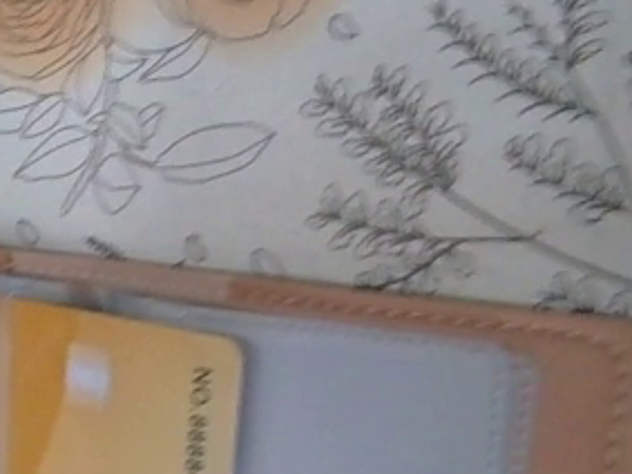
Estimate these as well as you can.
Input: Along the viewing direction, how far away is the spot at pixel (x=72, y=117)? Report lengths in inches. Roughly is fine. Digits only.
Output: 6
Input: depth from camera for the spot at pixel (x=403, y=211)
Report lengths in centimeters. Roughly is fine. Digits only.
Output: 13
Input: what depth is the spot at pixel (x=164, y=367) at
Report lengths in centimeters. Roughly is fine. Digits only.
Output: 14
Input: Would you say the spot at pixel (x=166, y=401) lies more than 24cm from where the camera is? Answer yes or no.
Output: No.
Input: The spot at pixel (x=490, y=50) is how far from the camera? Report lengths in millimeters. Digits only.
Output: 126
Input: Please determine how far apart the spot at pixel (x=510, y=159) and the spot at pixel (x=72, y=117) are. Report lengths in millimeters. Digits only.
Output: 73
